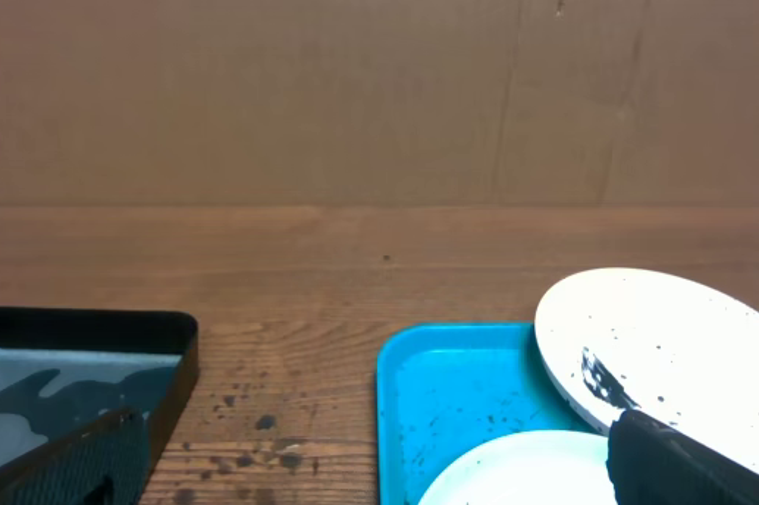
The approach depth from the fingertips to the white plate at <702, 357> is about 213 millimeters.
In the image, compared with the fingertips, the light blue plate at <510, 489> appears lower.
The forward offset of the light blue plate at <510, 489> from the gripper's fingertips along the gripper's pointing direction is 106 millimeters.
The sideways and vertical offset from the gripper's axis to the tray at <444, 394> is 46 millimeters to the right and 155 millimeters down.
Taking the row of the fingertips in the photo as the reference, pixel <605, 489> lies below it.
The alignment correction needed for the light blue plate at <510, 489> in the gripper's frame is 72 millimeters to the right and 151 millimeters down.
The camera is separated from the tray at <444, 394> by 330 millimeters.
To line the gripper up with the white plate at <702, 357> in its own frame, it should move 240 millimeters to the right and 144 millimeters down.
